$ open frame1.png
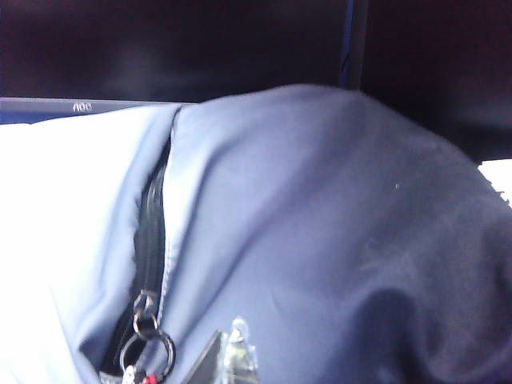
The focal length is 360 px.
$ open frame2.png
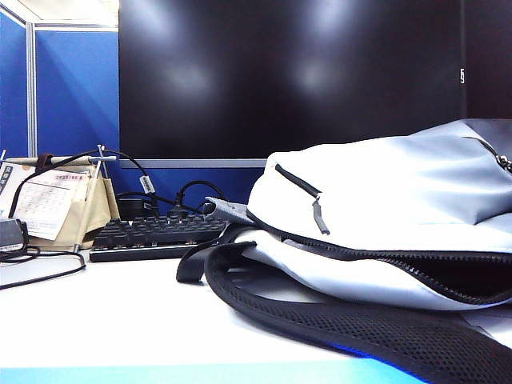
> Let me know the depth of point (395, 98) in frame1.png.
39.4 centimeters
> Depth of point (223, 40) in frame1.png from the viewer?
41.2 centimeters
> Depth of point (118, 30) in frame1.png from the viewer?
41.2 centimeters
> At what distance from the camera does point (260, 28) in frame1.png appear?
40.4 centimeters
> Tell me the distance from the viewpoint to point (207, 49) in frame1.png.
41.7 centimeters
